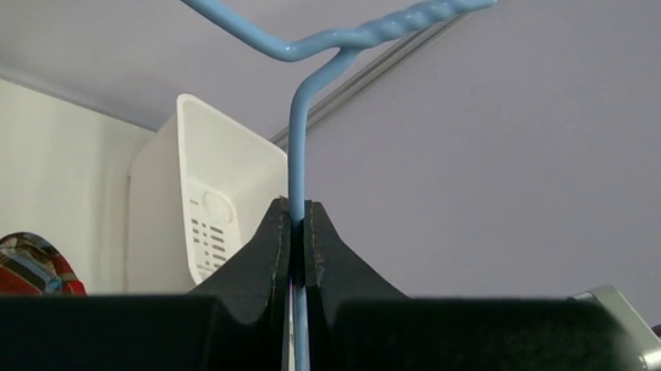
Does the plaid fabric at 21,266 sit on the left-hand side of the gripper in this picture? -> Yes.
What is the projected distance from the fingertips to the plaid fabric at 21,266 along the approach direction? -> Approximately 10.8 centimetres.
